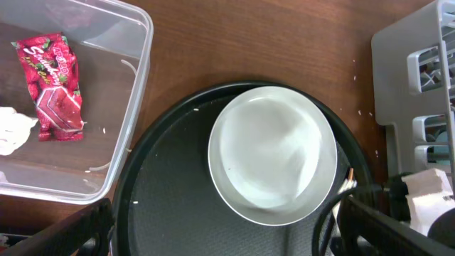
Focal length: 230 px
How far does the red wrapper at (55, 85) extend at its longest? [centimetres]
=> I make the red wrapper at (55, 85) about 13.0 centimetres.
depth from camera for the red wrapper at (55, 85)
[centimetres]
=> Somewhere near 27.3 centimetres.
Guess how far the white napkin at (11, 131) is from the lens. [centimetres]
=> About 25.3 centimetres from the camera.
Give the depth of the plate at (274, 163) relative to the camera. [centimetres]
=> Around 32.9 centimetres.
